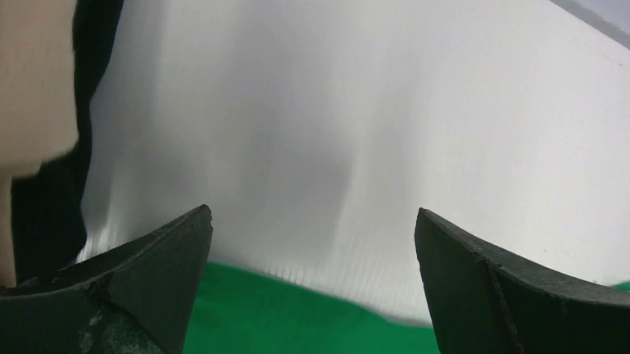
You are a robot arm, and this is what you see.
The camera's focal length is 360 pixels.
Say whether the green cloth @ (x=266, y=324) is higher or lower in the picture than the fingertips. The green cloth @ (x=266, y=324) is lower in the picture.
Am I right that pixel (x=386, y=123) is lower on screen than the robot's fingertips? No.
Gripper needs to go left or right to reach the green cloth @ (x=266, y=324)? I'm going with left.
